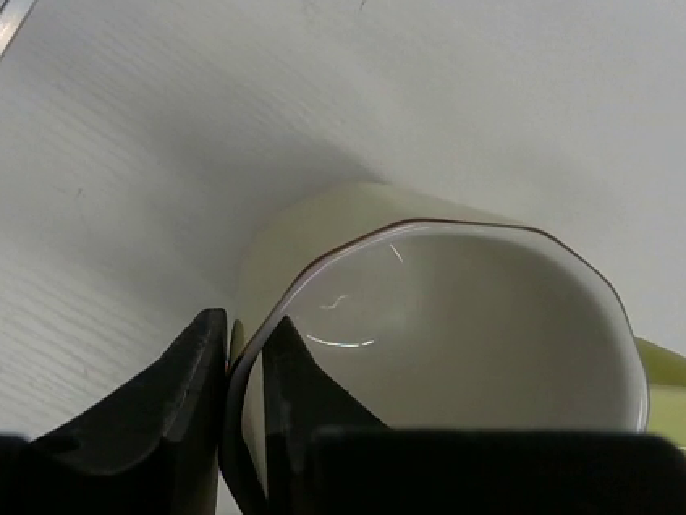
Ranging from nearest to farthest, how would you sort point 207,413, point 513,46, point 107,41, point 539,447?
point 539,447 → point 207,413 → point 107,41 → point 513,46

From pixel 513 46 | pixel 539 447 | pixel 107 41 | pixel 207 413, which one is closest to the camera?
pixel 539 447

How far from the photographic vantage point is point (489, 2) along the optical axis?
228 millimetres

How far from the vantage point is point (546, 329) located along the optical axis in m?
0.147

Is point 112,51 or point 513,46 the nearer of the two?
point 112,51

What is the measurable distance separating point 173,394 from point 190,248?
0.434ft

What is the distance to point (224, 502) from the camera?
0.236 m

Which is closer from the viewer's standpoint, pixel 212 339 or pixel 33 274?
pixel 212 339

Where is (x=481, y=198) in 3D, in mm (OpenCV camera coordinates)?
(50, -22, 239)

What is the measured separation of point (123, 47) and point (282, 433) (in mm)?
167

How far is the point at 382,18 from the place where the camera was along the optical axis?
0.220 m

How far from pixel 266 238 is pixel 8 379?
104 mm

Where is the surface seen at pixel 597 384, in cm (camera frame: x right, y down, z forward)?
(5.2, 2.6, 13.5)

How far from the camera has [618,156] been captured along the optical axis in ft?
0.818

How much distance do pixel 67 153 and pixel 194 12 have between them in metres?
0.064

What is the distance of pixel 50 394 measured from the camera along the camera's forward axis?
21.5 centimetres

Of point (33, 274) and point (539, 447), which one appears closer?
point (539, 447)

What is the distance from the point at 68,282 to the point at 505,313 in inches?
5.66

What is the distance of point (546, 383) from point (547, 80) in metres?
0.131

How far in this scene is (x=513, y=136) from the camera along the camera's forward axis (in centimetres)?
23.8

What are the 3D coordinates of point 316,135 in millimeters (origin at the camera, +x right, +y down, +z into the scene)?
(-10, -43, 221)

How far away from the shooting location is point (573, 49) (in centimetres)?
23.8

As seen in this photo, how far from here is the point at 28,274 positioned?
0.207 metres
